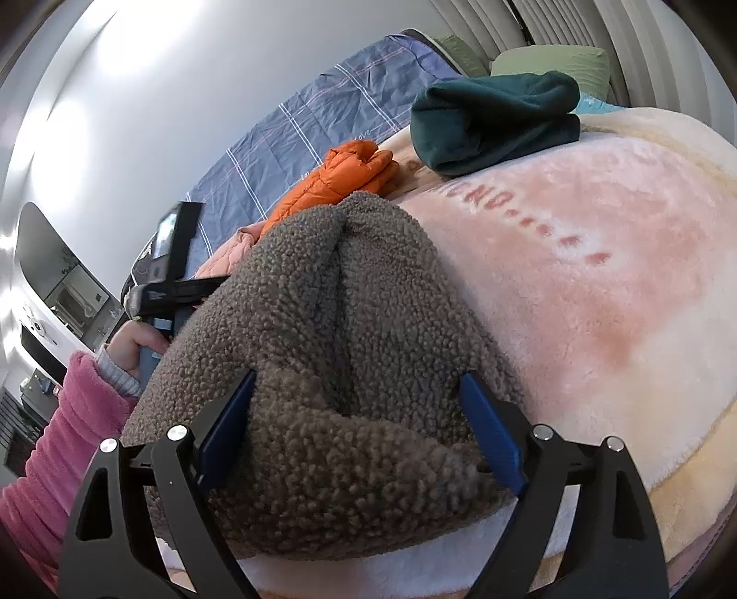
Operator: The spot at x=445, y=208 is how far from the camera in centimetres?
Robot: 29.5 cm from the camera.
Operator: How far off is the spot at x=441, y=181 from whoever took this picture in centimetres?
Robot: Approximately 38.4 cm.
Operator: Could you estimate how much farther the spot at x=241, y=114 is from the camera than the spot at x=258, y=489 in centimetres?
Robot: It's 94.7 cm deeper.
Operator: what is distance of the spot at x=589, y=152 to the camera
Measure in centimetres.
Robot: Approximately 20.0 cm.
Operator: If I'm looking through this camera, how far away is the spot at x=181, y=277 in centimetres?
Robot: The depth is 24.2 cm.
